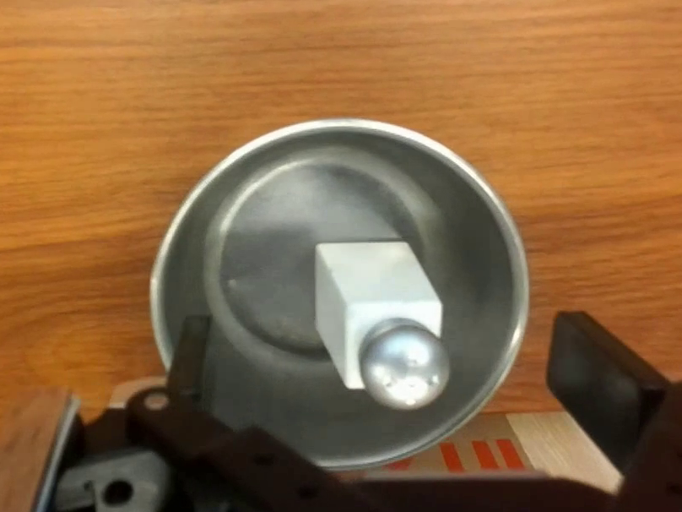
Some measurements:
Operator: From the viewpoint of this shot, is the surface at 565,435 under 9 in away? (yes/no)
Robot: no
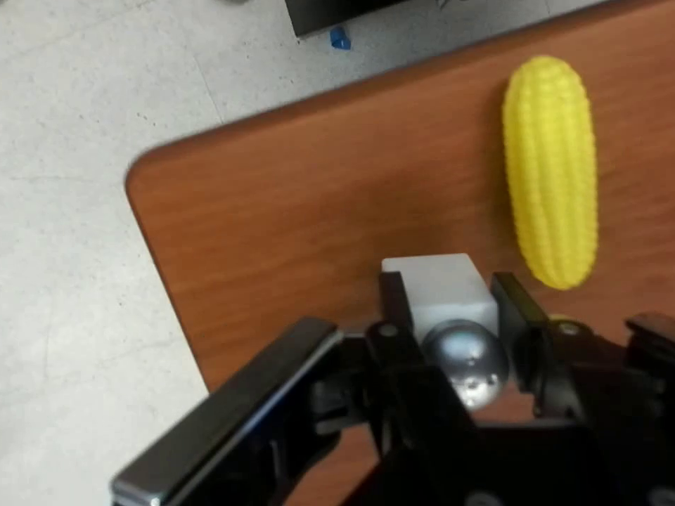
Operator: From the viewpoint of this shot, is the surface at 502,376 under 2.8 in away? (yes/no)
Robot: no
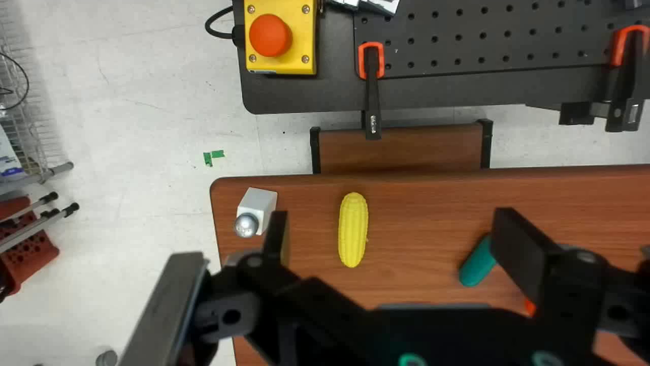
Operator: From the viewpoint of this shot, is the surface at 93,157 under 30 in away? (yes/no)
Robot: no
